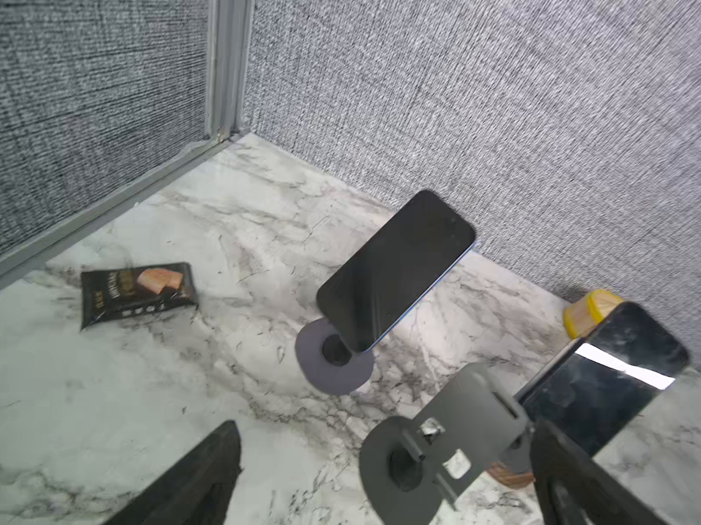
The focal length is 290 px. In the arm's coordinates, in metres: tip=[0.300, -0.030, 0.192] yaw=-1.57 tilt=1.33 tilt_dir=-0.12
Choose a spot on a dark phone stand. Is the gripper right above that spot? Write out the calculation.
Dark phone stand: at (334, 369)
Spot straight below the gripper: below the image
Offset right in the image ~ 0.031 m
Offset up in the image ~ 0.116 m
Image right, in the arm's axes = (cos(yaw), sin(yaw)) = (cos(-1.57), sin(-1.57)) = (0.001, -1.000)
Image up, in the arm's axes = (-sin(yaw), cos(yaw)) = (1.000, 0.001)
Move = offset right * image right + offset up * image up = 0.031 * (0.001, -1.000) + 0.116 * (1.000, 0.001) = (0.116, -0.031) m
New position = tip + move = (0.300, -0.030) + (0.116, -0.031) = (0.416, -0.061) m
Distance to move = sqrt(0.116**2 + (-0.031)**2) = 0.120 m
Lined up (within 0.02 m)? 0.120 >= 0.02, so no
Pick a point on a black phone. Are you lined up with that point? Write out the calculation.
Black phone: at (408, 256)
Spot straight below the gripper: below the image
Offset right in the image ~ 0.050 m
Offset up in the image ~ 0.160 m
Image right, in the arm's axes = (cos(yaw), sin(yaw)) = (cos(-1.57), sin(-1.57)) = (0.001, -1.000)
Image up, in the arm's axes = (-sin(yaw), cos(yaw)) = (1.000, 0.001)
Move = offset right * image right + offset up * image up = 0.050 * (0.001, -1.000) + 0.160 * (1.000, 0.001) = (0.160, -0.050) m
New position = tip + move = (0.300, -0.030) + (0.160, -0.050) = (0.460, -0.080) m
Distance to move = sqrt(0.160**2 + (-0.050)**2) = 0.168 m
Lined up (within 0.02 m)? 0.168 >= 0.02, so no
